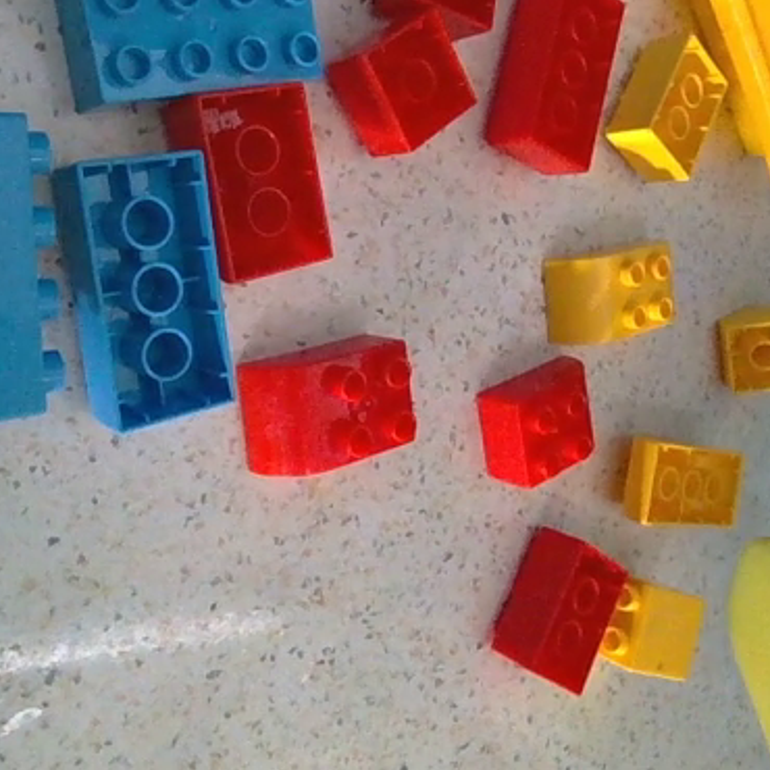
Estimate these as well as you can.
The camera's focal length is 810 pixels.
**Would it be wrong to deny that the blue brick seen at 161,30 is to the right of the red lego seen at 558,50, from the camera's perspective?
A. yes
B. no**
B

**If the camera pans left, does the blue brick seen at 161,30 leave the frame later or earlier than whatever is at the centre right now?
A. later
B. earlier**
A

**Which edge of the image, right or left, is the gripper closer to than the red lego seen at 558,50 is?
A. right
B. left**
B

